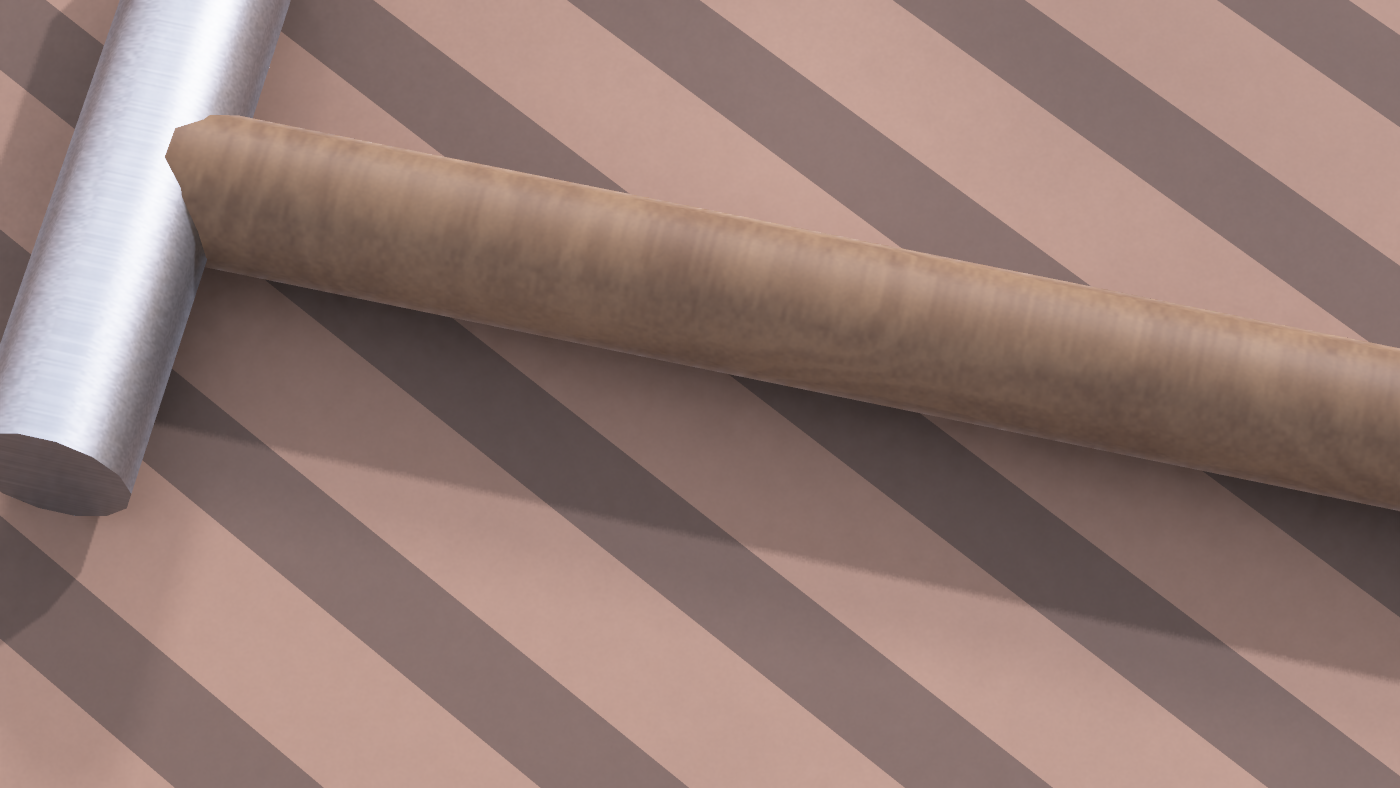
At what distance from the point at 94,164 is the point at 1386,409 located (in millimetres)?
205

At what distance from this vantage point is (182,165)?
597 millimetres

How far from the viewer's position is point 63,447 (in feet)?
1.885

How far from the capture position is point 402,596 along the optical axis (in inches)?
23.29

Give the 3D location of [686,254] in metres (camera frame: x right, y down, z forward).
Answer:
(-0.002, -0.022, 0.591)

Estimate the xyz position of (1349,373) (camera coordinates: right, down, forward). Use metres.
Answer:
(0.100, -0.003, 0.584)

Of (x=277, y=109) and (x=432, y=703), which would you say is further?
(x=277, y=109)

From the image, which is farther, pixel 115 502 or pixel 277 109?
pixel 277 109

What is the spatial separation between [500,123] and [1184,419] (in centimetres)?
12.7

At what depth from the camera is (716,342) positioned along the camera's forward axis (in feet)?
1.945

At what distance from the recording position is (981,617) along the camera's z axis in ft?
1.941

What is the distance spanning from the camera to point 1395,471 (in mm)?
583

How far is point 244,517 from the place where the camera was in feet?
1.960

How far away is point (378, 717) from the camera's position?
58.2 centimetres

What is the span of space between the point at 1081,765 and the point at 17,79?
211mm

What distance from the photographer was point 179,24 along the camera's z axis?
608 millimetres

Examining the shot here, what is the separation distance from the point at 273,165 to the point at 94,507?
6.1cm

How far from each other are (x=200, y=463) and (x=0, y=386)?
0.121ft

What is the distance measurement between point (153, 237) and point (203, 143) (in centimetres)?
1.8

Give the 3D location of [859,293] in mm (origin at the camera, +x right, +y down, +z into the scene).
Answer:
(25, -16, 589)

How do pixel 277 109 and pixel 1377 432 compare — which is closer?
pixel 1377 432
